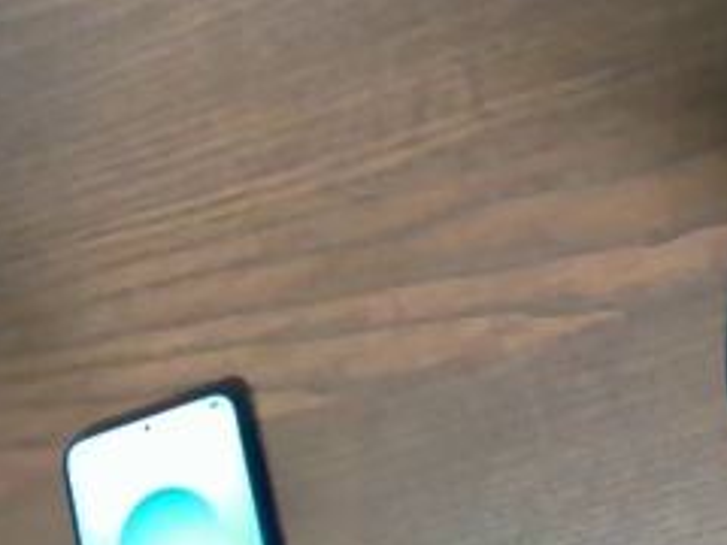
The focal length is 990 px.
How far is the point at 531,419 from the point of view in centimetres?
32.7

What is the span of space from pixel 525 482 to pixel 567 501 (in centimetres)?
1.6

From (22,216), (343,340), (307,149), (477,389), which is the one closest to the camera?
(477,389)

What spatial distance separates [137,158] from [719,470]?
253 millimetres

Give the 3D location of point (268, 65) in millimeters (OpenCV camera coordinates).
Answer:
(-34, -79, 399)

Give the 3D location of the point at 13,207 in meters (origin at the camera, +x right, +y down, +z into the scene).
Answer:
(-0.137, -0.025, 0.429)

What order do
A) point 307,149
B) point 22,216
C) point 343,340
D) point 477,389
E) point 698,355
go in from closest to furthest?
1. point 698,355
2. point 477,389
3. point 343,340
4. point 307,149
5. point 22,216

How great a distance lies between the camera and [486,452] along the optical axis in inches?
12.99

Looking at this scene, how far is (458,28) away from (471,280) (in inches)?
3.79

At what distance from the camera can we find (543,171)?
1.133ft

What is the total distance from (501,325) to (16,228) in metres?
0.21

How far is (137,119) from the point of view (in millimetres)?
416

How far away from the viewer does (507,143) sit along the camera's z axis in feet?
1.16

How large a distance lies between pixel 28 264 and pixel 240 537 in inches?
5.81

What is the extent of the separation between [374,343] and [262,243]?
0.198ft

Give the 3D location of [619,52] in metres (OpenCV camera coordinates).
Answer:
(0.091, -0.078, 0.345)

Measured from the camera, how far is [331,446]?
352 mm

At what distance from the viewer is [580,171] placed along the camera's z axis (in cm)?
34.0

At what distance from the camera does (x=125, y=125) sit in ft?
1.37

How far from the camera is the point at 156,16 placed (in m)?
0.42

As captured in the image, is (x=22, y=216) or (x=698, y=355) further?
(x=22, y=216)

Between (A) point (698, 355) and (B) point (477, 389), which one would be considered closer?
(A) point (698, 355)
